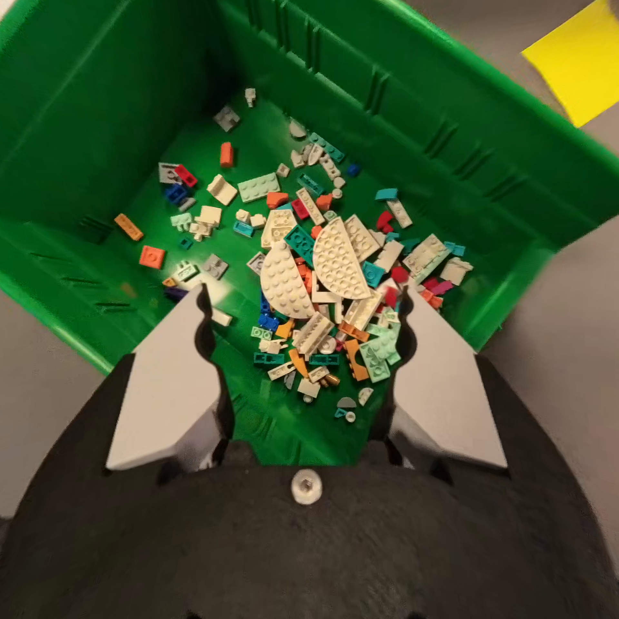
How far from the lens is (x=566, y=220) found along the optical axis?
0.472 ft

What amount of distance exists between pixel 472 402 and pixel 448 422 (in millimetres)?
11

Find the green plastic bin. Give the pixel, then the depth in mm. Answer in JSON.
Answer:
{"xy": [435, 110], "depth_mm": 140}

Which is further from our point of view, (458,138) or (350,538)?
(458,138)

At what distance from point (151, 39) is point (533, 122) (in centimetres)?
22.3

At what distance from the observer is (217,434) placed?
0.227ft

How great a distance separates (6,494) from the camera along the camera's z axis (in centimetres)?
22.3

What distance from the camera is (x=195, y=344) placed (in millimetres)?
91

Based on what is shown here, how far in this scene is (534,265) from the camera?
0.536 feet

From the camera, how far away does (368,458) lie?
0.06 meters

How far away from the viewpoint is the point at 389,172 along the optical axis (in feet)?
0.65

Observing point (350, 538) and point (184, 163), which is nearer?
point (350, 538)

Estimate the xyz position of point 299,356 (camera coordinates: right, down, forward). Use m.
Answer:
(-0.008, 0.038, 0.210)

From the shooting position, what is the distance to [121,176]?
201 mm

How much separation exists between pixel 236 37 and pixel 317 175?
10.5 centimetres

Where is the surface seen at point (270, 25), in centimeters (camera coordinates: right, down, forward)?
(-2.4, -17.5, 16.0)

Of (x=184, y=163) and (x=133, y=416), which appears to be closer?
(x=133, y=416)

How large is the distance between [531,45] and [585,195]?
0.625ft
